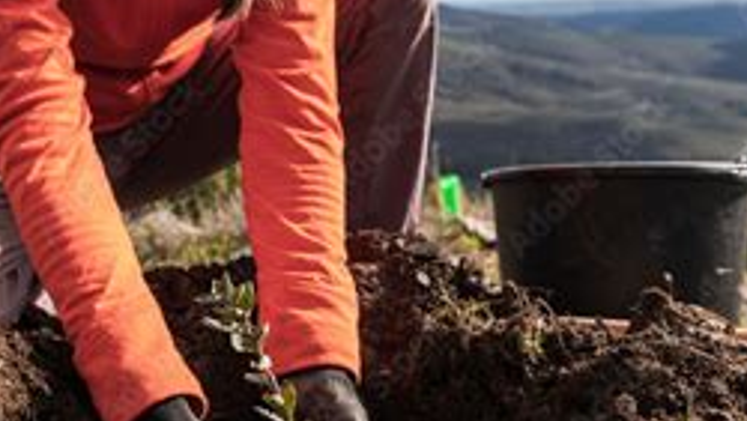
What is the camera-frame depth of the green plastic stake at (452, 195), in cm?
530.9
